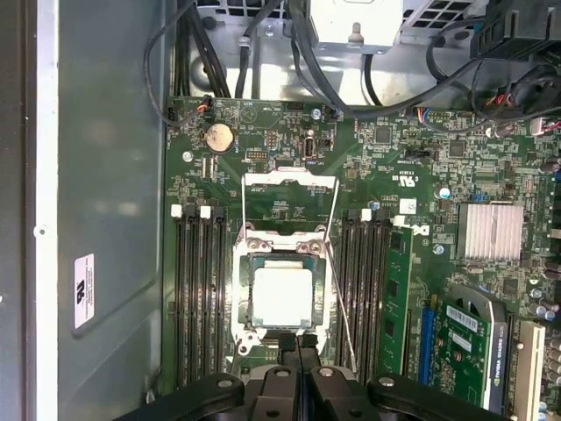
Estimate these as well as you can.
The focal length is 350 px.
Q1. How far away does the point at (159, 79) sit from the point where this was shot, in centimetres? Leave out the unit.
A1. 24.2

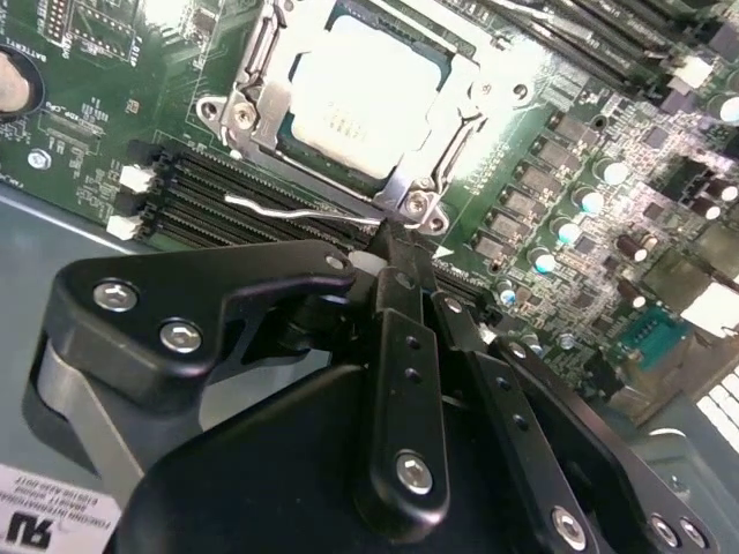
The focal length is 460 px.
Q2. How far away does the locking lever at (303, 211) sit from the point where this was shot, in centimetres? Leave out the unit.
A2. 17.8

